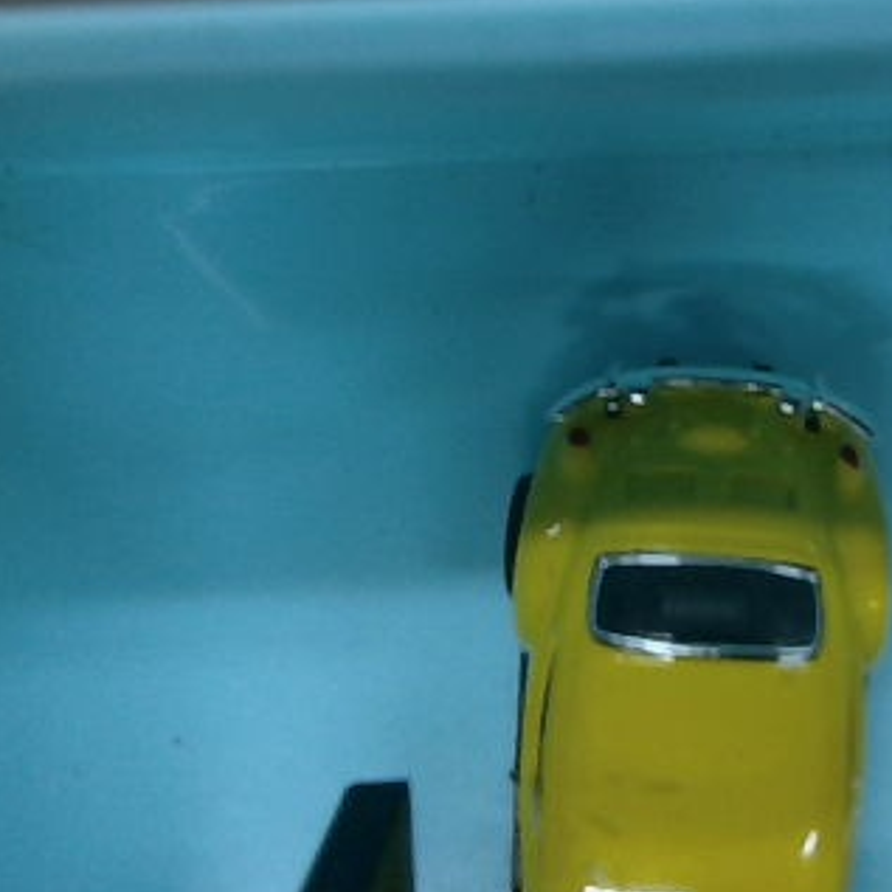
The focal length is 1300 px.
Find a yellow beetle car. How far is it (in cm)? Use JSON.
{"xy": [699, 541], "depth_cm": 14.2}
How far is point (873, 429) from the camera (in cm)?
17.3
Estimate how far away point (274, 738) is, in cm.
18.7
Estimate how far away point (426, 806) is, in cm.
18.8
